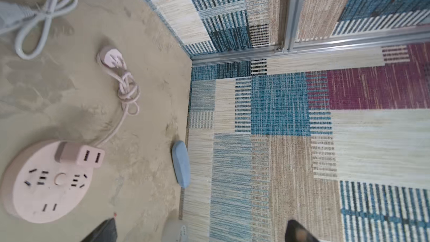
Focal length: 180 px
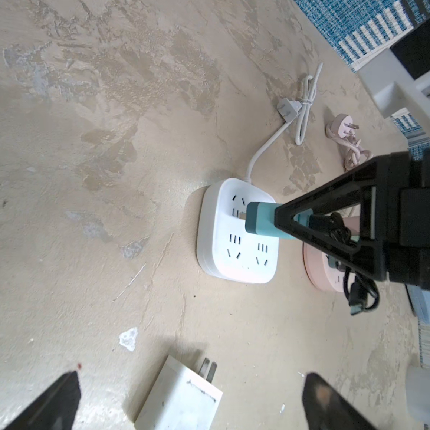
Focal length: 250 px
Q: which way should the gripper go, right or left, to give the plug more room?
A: Left
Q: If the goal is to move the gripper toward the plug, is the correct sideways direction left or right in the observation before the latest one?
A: Left
